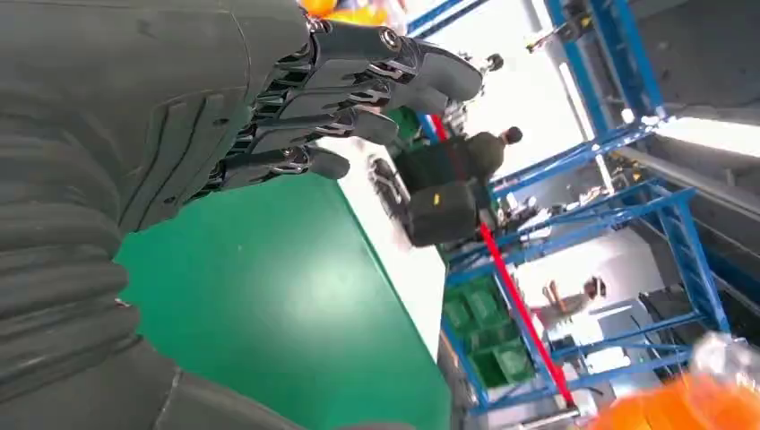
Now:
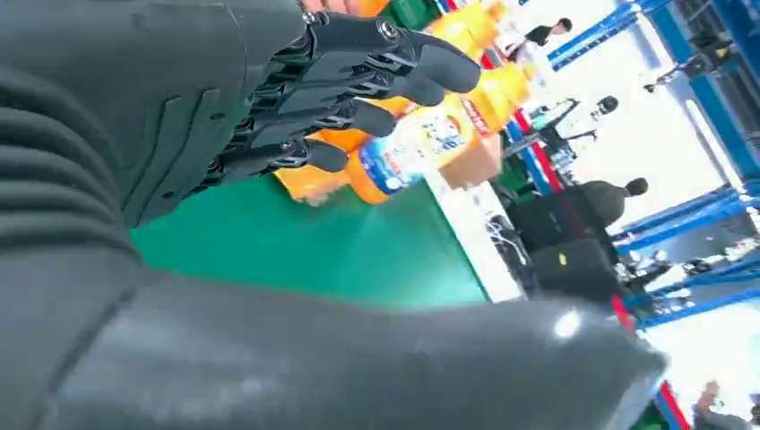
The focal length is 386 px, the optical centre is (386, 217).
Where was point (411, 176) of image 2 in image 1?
hidden
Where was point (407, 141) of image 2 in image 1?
hidden
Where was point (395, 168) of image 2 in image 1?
hidden
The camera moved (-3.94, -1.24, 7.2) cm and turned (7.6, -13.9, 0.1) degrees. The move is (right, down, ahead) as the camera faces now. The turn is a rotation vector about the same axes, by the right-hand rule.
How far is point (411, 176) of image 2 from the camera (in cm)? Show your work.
Same point in image 1: hidden, so can't triangulate
Depth by eye ≈ 45.2 cm
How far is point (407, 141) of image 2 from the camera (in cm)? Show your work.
Same point in image 1: hidden, so can't triangulate
Depth by eye ≈ 42.9 cm
